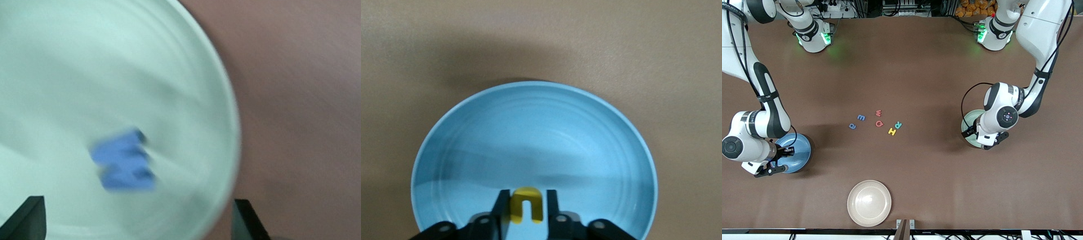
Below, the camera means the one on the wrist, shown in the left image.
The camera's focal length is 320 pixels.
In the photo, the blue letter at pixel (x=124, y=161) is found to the left of the gripper.
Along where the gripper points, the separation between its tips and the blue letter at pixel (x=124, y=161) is 1.0 inches.
